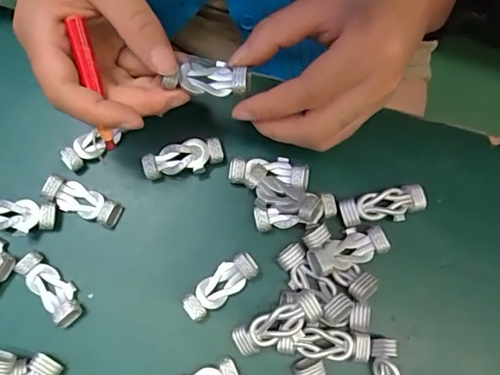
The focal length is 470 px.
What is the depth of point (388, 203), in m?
0.247
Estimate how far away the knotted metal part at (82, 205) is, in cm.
25.2
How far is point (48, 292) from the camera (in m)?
0.236
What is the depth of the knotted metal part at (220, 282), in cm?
24.3
